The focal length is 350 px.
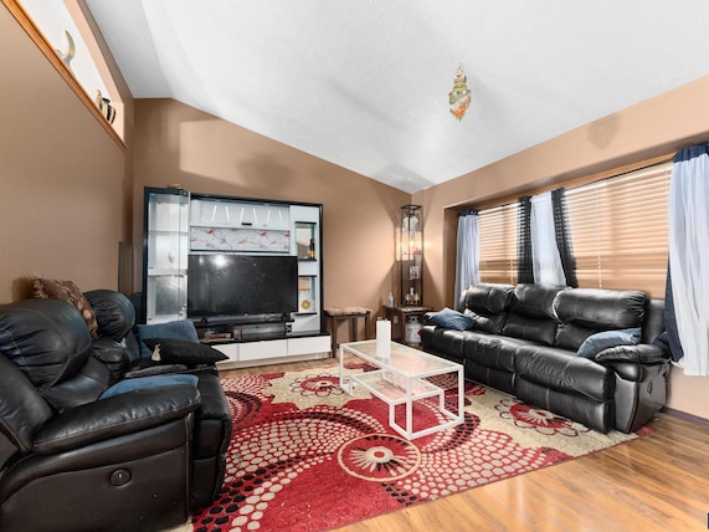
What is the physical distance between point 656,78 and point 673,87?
6.0 inches

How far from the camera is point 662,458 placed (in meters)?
2.07

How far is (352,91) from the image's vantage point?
3451 millimetres

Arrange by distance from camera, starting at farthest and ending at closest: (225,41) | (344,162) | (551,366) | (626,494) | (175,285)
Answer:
1. (344,162)
2. (175,285)
3. (225,41)
4. (551,366)
5. (626,494)

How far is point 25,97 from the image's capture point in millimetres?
1991

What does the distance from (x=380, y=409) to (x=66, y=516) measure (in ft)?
6.69

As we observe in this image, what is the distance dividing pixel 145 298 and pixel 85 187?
1505 millimetres

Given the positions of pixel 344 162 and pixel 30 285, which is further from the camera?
pixel 344 162

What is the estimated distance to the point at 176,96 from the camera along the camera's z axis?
4.46 meters

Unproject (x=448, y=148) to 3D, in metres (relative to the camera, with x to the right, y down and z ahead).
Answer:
(1.11, -1.37, 4.08)

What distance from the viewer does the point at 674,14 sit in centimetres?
198

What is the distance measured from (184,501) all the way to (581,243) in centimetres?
381

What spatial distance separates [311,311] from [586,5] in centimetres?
411

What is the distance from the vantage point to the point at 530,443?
7.53ft

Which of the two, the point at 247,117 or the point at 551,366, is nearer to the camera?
the point at 551,366

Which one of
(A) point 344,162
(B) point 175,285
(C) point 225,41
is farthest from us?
(A) point 344,162

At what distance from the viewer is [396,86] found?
3200 mm

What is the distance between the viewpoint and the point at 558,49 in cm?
238

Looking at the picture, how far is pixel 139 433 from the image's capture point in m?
1.40

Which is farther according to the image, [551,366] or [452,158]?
[452,158]

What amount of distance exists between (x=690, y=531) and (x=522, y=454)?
80cm

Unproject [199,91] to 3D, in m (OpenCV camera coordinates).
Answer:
(-1.80, -2.03, 4.14)

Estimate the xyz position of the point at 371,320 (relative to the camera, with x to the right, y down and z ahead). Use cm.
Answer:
(28, 83, 544)
